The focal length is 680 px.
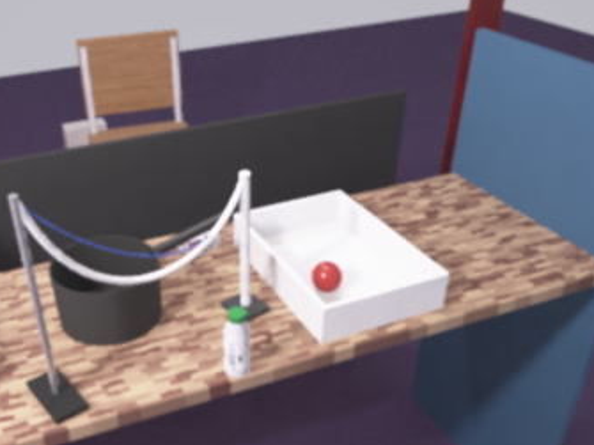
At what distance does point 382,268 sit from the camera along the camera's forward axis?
1425mm

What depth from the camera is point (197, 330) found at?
1.22 metres

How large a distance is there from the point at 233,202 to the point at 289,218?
387mm

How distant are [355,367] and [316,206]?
3.188 feet

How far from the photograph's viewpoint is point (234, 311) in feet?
3.55

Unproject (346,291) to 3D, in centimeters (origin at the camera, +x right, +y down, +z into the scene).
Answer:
(9.6, 13.6, 134.7)

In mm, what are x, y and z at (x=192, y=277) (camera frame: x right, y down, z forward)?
(-212, 112, 1378)

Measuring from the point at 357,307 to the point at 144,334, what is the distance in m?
0.38

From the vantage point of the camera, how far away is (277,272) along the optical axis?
4.311 ft

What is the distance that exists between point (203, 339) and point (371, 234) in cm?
45.9

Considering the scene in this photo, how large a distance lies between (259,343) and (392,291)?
0.827 ft

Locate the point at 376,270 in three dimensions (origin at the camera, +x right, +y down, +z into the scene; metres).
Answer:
(0.161, 0.099, 1.419)

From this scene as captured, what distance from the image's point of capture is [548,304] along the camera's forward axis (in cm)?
163.1

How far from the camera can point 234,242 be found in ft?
4.88

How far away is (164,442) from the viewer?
199.4cm

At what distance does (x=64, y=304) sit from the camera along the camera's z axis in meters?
1.14

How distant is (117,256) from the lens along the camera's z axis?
51.37 inches
